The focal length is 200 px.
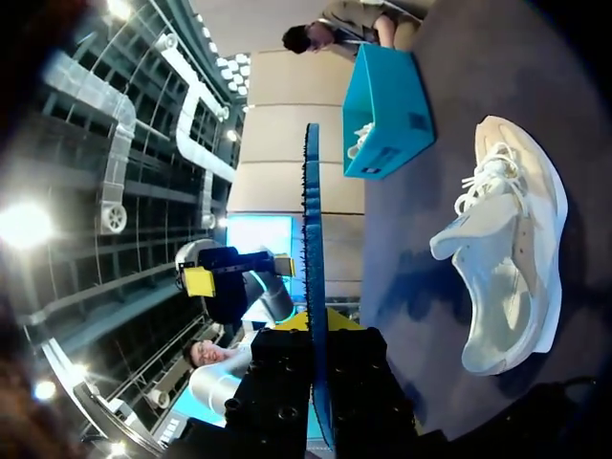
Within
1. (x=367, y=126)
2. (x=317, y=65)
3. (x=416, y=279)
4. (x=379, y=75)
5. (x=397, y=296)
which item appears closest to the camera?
(x=379, y=75)

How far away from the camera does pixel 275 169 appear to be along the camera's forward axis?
2.116 meters

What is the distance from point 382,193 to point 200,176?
680.0 cm

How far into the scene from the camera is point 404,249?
0.511 metres

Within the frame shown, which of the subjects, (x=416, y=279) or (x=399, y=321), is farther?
(x=399, y=321)

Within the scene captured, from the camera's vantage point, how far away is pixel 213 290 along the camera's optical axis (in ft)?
0.491

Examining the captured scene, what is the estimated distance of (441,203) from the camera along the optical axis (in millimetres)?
347

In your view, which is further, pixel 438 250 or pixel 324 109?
pixel 324 109

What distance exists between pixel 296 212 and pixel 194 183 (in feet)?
18.604

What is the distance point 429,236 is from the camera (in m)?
0.391

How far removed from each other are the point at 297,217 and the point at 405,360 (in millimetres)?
1678

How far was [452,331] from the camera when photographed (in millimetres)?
277

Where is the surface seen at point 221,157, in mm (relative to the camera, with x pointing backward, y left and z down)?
(-5973, 3375, -2679)

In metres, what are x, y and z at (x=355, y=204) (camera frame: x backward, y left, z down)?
(-2.040, -0.367, -0.320)

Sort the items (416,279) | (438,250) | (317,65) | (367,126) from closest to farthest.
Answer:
(438,250)
(416,279)
(367,126)
(317,65)

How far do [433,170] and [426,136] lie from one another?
7.6 cm

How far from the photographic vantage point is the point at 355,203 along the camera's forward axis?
2.044 m

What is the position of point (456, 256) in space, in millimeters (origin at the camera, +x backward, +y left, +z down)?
(-160, -131, 21)

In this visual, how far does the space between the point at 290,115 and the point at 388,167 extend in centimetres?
210.5

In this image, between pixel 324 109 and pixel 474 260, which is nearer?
pixel 474 260

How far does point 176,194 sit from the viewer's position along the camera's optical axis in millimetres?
5044

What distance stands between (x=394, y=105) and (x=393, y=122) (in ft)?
0.154

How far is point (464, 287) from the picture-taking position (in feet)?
0.882
